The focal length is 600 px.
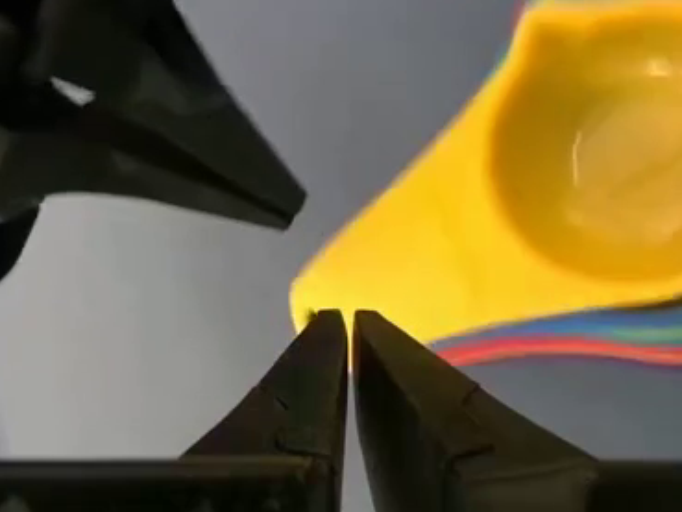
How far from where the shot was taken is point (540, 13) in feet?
0.388

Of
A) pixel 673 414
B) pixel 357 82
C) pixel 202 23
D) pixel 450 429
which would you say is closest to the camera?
pixel 450 429

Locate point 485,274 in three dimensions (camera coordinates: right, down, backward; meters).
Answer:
(0.030, 0.004, -0.128)

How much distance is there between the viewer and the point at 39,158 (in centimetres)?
14.5

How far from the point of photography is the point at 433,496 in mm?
63

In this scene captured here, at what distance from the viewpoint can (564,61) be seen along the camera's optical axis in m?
0.119

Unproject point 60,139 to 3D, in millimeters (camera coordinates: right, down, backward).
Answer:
(-71, -29, -144)

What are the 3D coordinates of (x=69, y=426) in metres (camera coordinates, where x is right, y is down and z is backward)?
(-0.176, 0.110, -0.376)

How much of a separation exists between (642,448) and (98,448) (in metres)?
0.299

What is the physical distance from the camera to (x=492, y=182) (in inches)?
4.96

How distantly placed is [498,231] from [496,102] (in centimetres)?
2.7

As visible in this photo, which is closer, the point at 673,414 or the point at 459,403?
the point at 459,403

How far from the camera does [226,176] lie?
158 millimetres

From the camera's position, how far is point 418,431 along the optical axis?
66mm

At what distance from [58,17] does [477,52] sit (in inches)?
5.07

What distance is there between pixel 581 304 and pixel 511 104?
1.66 inches

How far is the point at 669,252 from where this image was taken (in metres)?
0.113

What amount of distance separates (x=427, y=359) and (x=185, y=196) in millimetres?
99

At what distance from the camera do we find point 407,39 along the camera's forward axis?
0.699 feet

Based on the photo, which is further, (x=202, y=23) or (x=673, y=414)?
(x=202, y=23)

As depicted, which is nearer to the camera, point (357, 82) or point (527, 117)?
point (527, 117)

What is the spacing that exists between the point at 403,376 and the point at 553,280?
0.179 ft

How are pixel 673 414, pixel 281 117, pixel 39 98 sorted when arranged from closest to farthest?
pixel 39 98, pixel 673 414, pixel 281 117
